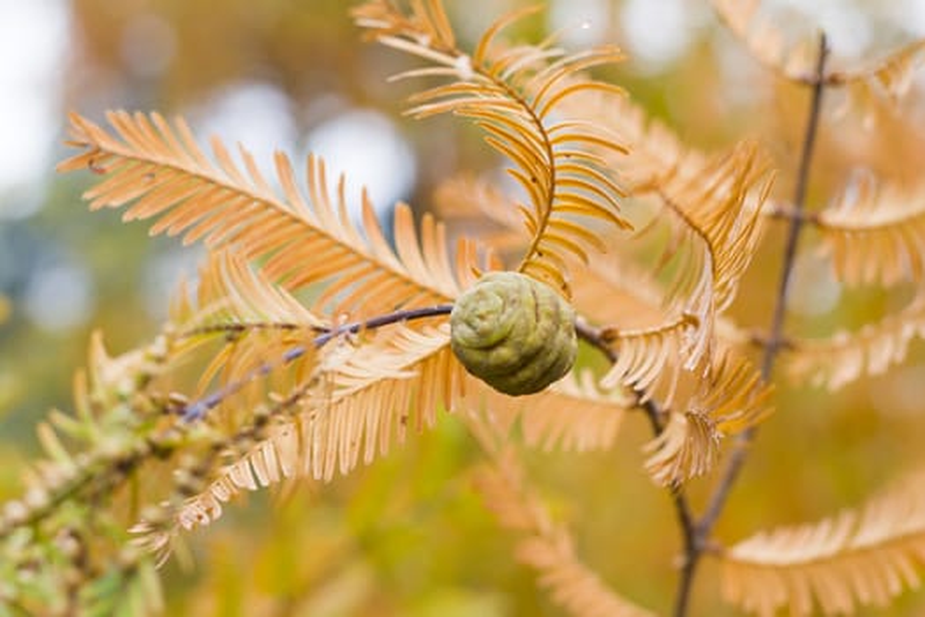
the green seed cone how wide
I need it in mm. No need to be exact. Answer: 18 millimeters
